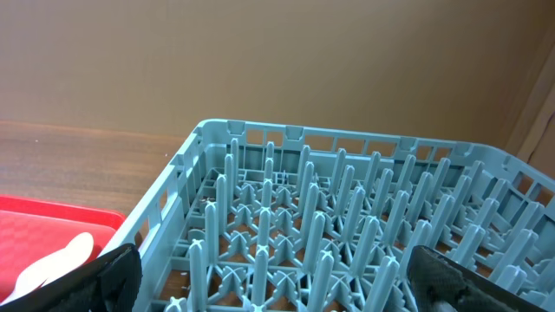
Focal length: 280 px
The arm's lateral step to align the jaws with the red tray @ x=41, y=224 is 28.9 centimetres left.
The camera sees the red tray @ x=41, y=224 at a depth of 34.2 centimetres.
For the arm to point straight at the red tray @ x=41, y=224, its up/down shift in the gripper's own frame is 14.9 centimetres down.
